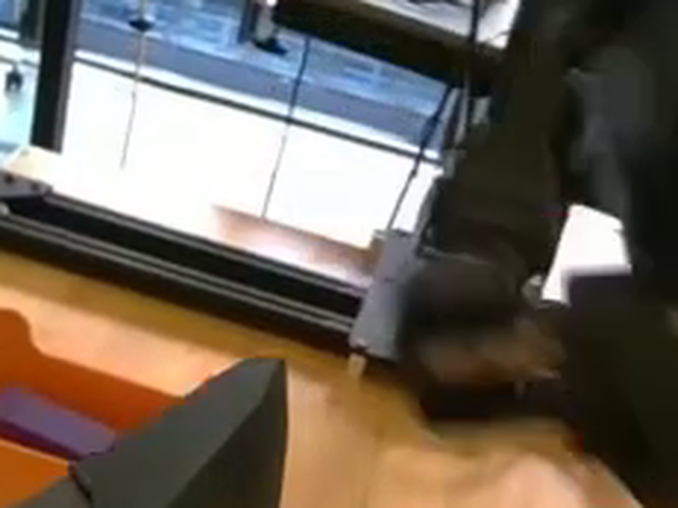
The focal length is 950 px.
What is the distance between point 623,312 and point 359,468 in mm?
357

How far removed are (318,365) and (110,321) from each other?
14.4 cm

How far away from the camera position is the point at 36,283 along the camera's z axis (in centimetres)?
67.4

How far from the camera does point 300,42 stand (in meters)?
1.173

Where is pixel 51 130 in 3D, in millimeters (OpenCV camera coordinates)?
(-705, -306, 2391)

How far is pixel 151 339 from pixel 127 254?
9.1 centimetres

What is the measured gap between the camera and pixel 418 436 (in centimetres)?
62.2

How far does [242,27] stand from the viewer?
119.6cm

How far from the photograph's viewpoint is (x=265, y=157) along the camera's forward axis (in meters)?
3.079

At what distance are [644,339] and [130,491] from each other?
193mm

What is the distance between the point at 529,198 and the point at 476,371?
1.114ft

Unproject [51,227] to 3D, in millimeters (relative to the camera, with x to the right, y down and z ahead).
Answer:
(-211, -20, 718)

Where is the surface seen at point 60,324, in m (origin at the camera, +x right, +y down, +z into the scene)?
(-0.182, 0.046, 0.638)

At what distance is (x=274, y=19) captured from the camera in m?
1.139

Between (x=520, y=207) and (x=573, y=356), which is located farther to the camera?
(x=520, y=207)

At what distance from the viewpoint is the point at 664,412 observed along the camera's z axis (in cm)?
23.1

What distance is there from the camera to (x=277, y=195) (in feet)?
9.320

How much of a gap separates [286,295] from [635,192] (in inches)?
18.54

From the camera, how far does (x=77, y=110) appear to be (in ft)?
9.804
